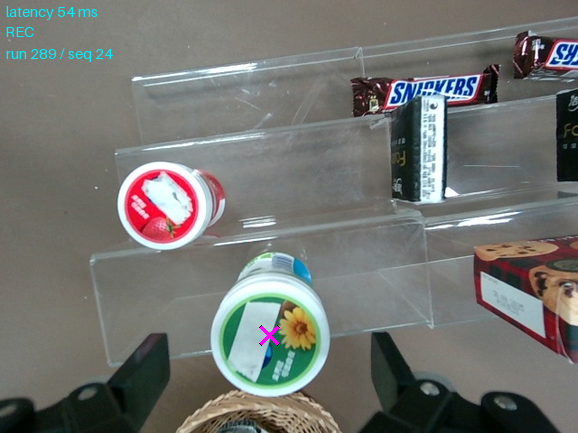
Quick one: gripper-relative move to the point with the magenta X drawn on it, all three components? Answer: left by 0.1 cm / up by 0.1 cm / back by 0.1 cm
